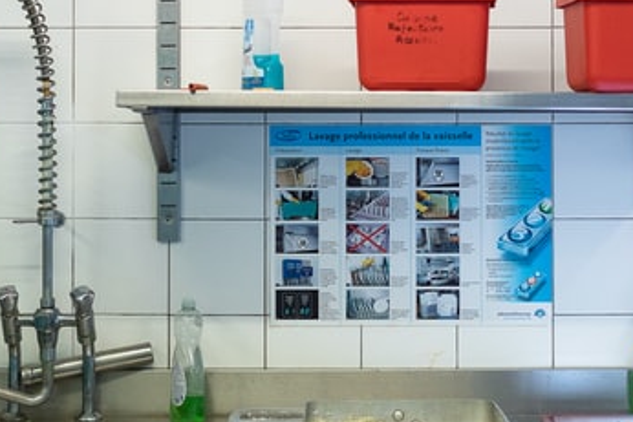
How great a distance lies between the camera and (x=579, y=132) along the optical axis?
2.18 metres

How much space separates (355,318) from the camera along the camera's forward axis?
2211 millimetres

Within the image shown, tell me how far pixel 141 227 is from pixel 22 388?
0.38m

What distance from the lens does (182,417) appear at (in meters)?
2.12

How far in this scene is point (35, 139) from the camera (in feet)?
7.35

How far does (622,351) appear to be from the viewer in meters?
2.18

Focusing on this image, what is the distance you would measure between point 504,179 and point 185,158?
64 centimetres

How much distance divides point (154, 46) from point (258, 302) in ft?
1.80

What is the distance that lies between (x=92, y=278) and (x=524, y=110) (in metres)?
0.91

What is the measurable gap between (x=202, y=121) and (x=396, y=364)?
621 millimetres

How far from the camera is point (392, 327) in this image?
2.21m

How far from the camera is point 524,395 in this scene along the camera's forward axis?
215 cm

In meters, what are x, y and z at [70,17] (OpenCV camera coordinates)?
(-0.49, -0.38, 2.22)

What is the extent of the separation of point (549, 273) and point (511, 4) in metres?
0.54

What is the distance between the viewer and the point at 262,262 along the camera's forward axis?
2219 mm

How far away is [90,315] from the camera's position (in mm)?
2113

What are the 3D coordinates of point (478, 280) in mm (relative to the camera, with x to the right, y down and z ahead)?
(323, 139, 2191)

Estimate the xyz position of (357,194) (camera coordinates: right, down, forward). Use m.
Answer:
(0.08, -0.03, 2.20)
